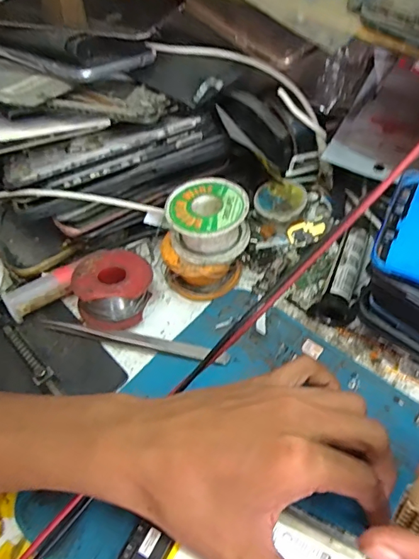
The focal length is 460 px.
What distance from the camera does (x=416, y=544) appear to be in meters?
0.145

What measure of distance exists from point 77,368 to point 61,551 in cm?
10.6

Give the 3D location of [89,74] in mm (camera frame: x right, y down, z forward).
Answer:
(-82, -139, 322)

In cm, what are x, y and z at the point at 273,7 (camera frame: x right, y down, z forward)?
(3.6, -15.2, 26.2)

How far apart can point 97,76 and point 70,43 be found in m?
0.025

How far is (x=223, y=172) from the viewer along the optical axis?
36.7 centimetres

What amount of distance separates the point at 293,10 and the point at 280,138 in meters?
0.092

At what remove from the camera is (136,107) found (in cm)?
31.5

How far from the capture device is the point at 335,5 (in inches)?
9.94

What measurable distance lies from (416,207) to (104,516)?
0.243 metres

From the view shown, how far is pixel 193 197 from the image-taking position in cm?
30.6

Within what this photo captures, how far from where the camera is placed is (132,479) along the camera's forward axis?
204mm

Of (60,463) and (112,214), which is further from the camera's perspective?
(112,214)

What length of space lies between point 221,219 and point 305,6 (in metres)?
0.126

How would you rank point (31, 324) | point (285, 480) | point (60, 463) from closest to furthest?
1. point (285, 480)
2. point (60, 463)
3. point (31, 324)

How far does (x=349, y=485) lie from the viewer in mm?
191

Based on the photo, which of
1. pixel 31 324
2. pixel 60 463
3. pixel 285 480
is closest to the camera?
pixel 285 480

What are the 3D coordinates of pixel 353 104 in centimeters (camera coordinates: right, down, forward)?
(11.2, -13.4, 35.4)

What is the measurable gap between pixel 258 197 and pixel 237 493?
22.1cm

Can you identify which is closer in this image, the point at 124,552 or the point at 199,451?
the point at 199,451

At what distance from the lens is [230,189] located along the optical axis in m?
0.308

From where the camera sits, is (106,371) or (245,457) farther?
(106,371)

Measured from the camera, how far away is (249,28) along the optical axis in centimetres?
33.6
